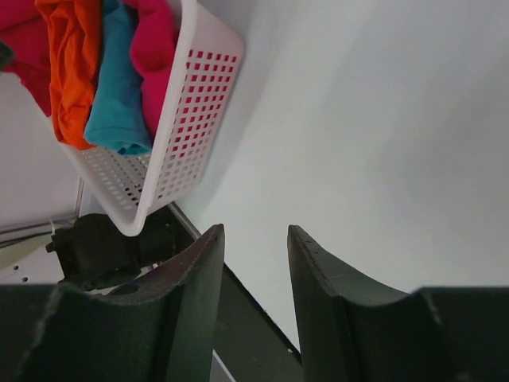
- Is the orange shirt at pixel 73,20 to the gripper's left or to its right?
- Hmm, left.
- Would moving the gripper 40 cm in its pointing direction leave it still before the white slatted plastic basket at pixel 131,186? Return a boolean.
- False
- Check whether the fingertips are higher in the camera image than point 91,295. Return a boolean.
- True.
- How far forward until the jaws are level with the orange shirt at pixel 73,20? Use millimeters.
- 259 mm forward.
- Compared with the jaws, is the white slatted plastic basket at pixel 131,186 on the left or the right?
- That's left.
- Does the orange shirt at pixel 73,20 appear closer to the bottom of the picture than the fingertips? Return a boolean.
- False.
